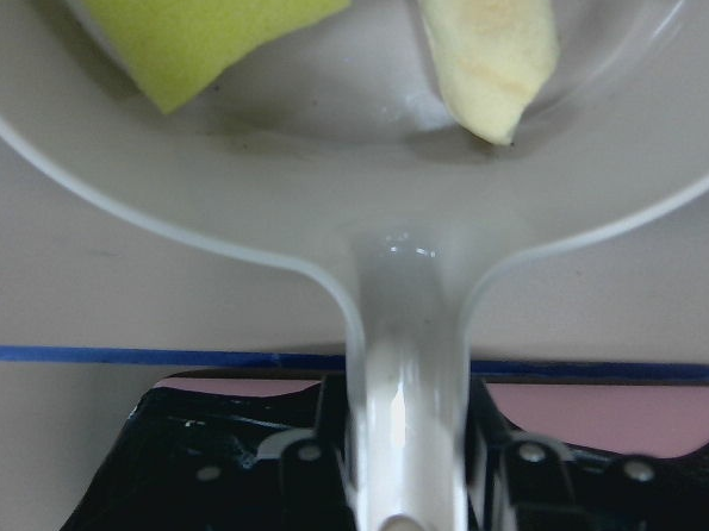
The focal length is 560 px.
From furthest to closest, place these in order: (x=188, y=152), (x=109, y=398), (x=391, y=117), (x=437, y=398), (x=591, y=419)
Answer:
(x=109, y=398)
(x=591, y=419)
(x=391, y=117)
(x=188, y=152)
(x=437, y=398)

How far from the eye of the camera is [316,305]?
26.0 centimetres

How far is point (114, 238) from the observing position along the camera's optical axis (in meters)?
0.244

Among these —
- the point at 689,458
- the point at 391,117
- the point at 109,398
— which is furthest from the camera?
the point at 109,398

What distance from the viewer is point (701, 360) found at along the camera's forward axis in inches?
10.60

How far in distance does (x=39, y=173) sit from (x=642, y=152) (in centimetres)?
22.0

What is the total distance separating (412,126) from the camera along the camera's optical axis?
189mm

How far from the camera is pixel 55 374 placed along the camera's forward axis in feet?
0.927

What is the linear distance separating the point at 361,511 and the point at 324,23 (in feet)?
0.471

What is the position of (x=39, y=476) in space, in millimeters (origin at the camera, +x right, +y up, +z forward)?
(-179, -120, 320)

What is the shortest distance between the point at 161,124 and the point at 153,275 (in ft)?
0.326

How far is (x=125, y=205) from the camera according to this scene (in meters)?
0.134

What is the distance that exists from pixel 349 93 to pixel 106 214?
12.1 cm

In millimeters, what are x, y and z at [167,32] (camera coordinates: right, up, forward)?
(-55, 68, 164)

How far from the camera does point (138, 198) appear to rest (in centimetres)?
13.9

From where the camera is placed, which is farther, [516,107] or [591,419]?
[591,419]

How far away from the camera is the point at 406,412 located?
14.1cm

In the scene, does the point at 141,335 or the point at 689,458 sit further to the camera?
the point at 141,335

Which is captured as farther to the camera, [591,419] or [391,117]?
[591,419]

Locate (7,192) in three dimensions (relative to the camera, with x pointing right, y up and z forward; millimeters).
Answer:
(-142, 30, 231)

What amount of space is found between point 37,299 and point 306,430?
0.649 feet

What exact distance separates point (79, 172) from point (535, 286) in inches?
7.63

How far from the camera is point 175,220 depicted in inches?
5.45
